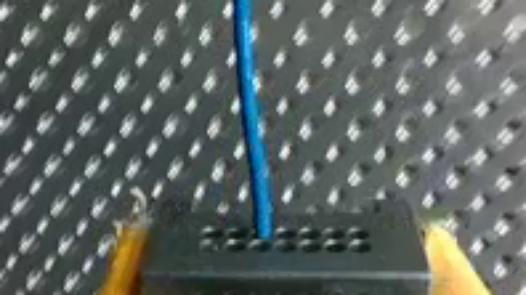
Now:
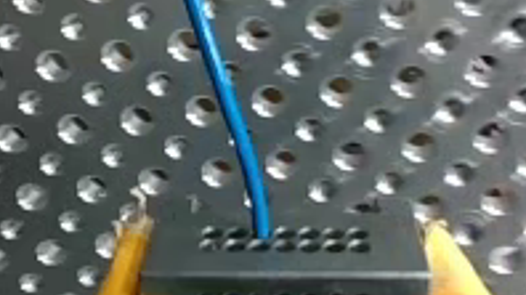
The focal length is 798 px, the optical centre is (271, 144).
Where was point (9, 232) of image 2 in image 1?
out of view
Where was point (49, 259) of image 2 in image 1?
out of view
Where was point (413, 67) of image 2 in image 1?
[509, 255]
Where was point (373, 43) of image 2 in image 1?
[485, 236]
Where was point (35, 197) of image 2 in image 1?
hidden
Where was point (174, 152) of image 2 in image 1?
hidden
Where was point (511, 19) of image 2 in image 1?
out of view
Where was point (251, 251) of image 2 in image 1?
on the gripper
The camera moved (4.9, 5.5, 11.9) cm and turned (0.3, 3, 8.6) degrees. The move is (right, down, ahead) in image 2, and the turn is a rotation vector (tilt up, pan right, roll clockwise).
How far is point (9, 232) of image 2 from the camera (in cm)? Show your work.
Match in image 1: out of view, so can't triangulate
Estimated depth ≈ 25.8 cm
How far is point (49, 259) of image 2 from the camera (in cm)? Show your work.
Match in image 1: out of view, so can't triangulate
Estimated depth ≈ 26.0 cm
